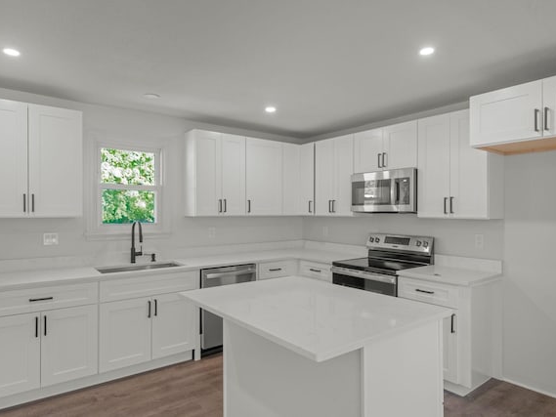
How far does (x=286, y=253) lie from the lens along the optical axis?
15.1ft

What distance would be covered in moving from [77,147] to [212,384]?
236cm

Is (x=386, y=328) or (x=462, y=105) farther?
(x=462, y=105)

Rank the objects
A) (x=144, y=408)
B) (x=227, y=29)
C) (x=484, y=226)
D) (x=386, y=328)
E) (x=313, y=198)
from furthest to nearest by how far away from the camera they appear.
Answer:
(x=313, y=198), (x=484, y=226), (x=144, y=408), (x=227, y=29), (x=386, y=328)

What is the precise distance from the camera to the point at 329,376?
169 cm

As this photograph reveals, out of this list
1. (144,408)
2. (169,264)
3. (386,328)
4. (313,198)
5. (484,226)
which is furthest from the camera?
(313,198)

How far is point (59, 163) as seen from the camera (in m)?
3.16

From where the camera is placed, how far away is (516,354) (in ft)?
10.1

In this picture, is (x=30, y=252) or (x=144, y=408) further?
(x=30, y=252)

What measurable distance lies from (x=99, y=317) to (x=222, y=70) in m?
2.26

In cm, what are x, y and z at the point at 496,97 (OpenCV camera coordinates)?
(160, -81, 263)

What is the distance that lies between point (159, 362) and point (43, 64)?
2673 millimetres

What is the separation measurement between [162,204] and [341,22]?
280 cm

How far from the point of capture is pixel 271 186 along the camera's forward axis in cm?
455

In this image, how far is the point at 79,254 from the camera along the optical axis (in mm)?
3567

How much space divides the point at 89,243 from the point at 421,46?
335cm

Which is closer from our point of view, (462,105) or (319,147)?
(462,105)

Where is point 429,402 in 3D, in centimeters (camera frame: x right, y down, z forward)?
(76, 98, 183)

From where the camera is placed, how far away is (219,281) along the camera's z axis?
3751 millimetres

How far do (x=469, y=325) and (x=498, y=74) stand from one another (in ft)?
6.39

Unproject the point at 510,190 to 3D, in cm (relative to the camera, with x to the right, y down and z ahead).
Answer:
(202, -15, 313)

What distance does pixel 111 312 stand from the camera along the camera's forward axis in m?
3.18

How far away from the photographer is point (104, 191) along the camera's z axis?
3.79 metres
